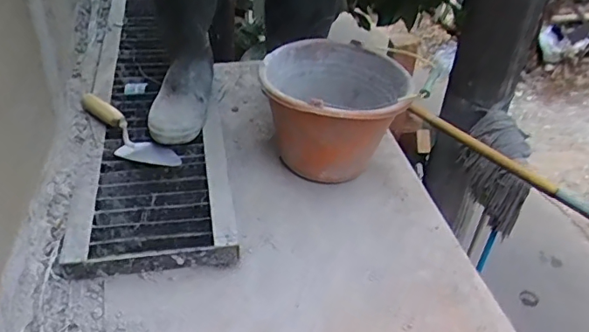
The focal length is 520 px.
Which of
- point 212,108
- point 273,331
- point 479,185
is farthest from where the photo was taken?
point 479,185

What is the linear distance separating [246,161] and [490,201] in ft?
3.83

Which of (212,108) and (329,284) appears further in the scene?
(212,108)

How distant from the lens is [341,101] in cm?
115.6

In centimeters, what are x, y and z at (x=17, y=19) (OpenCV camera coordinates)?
(-41.4, -21.8, 76.9)

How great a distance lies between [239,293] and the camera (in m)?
0.81

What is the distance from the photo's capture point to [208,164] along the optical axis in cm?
96.4

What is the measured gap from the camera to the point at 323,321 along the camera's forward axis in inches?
31.02

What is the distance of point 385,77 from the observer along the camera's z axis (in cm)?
102.7

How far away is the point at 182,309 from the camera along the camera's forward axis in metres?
0.78

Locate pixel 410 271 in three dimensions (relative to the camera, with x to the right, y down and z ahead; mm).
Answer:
(198, 180, 882)

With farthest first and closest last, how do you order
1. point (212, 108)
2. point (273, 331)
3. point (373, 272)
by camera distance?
point (212, 108)
point (373, 272)
point (273, 331)

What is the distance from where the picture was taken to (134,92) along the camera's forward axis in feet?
3.81

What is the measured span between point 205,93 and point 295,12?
28.8 cm

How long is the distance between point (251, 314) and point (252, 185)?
0.26 m

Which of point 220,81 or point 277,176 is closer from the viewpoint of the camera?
point 277,176

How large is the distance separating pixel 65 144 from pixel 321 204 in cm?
49.0

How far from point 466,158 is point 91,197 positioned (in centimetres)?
135.8

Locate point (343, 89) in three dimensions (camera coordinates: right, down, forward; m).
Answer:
(0.105, -0.166, 1.120)

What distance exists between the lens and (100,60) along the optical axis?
1.24m

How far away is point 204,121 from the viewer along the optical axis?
40.60 inches

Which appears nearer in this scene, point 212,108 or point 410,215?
point 410,215

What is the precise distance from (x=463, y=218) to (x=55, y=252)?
1.79 m
